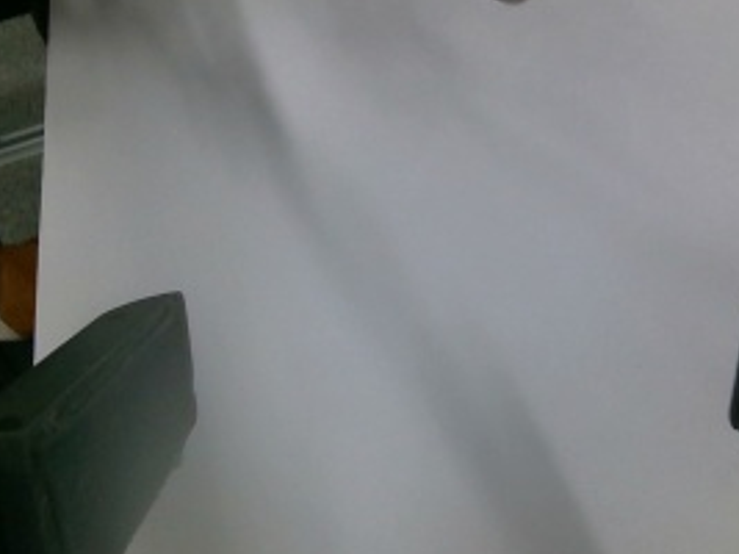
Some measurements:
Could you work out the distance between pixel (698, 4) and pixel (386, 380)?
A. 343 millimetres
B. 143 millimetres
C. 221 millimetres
C.
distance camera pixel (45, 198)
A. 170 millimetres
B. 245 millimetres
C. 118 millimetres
B.
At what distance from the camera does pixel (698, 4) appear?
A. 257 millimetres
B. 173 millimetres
A.
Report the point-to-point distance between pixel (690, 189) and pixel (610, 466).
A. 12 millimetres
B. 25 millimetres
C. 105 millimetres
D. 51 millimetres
C.
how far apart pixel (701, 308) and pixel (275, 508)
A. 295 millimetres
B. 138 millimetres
B.
